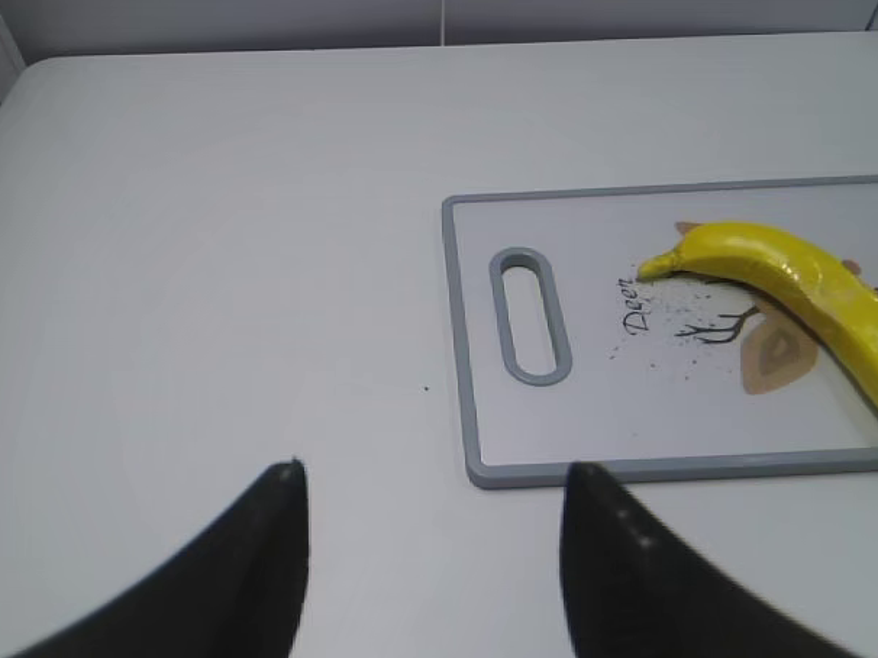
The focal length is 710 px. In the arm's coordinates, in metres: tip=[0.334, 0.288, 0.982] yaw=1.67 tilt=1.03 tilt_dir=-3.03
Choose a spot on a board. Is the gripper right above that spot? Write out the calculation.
Board: pixel (677, 377)
Spot straight below the gripper: below the image
Error right in the image ≈ 0.140 m
Error up in the image ≈ 0.184 m
Image right, in the arm's axes = (cos(yaw), sin(yaw)) = (cos(1.67), sin(1.67)) = (-0.099, 0.995)
Image up, in the arm's axes = (-sin(yaw), cos(yaw)) = (-0.995, -0.099)
Move = error right × image right + error up × image up = 0.140 × (-0.099, 0.995) + 0.184 × (-0.995, -0.099) = (-0.197, 0.121) m
New position = tip + move = (0.334, 0.288) + (-0.197, 0.121) = (0.137, 0.409) m
Distance to move = √((-0.197)² + 0.121²) = 0.231 m
Lined up (within 0.02 m)? 0.231 ≥ 0.02, so no
